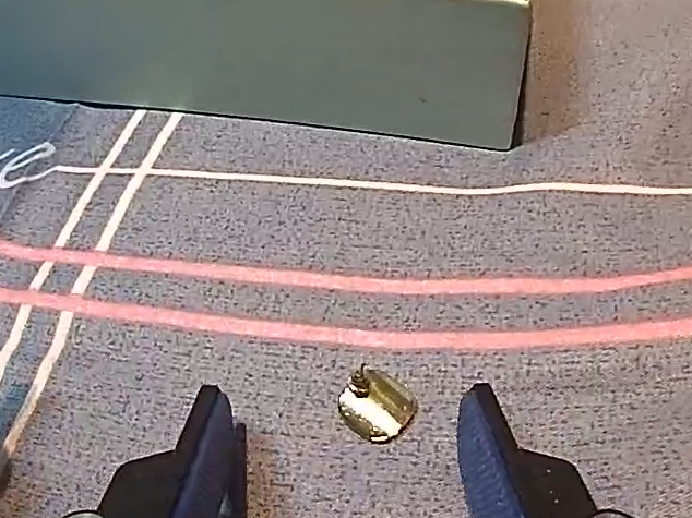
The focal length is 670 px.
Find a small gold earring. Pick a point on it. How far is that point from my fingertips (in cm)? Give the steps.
Where the fingertips would meet: at (346, 415), depth ~ 12.9 cm
Small gold earring: at (377, 408), depth ~ 12.8 cm
Forward = object depth - fingertip depth = 12.8 - 12.9 = -0.1 cm
Right of the fingertips ~ 0.6 cm
Down from the fingertips ~ -0.2 cm
Distance = sqrt(forward**2 + right**2 + down**2) = sqrt((-0.1)**2 + 0.6**2 + (-0.2)**2) = 0.6 cm
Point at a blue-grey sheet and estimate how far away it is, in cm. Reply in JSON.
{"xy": [670, 288], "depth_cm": 13.4}
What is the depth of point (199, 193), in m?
0.172
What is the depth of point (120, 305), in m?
0.152
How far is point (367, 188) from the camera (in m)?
0.169
